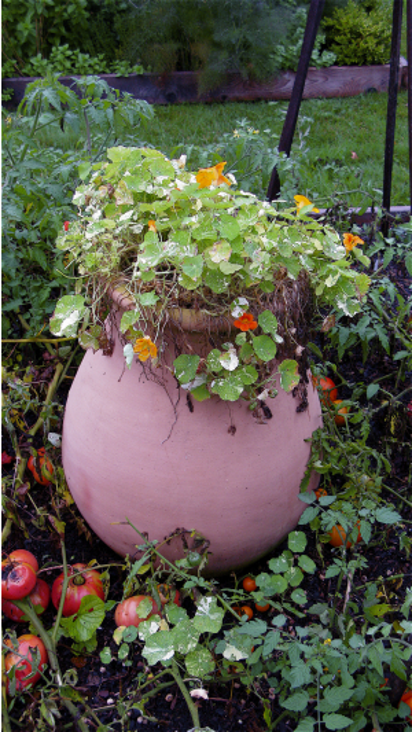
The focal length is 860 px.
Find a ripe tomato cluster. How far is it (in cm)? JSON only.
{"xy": [133, 604], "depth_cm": 136.7}
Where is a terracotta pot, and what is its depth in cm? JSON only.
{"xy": [181, 460], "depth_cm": 134.5}
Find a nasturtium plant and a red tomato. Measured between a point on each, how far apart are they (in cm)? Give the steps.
Nasturtium plant: pixel (199, 273), depth ≈ 118.5 cm
Red tomato: pixel (25, 661), depth ≈ 127.2 cm
Gap in the image plane ≈ 62.2 cm
Depth gap = 127.2 - 118.5 = 8.7 cm
Total distance = √(gap in the image plane² + depth gap²) = √(62.2² + 8.7²) = 62.8 cm
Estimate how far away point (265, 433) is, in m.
1.370
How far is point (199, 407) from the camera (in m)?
1.320
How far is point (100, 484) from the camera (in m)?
1.414
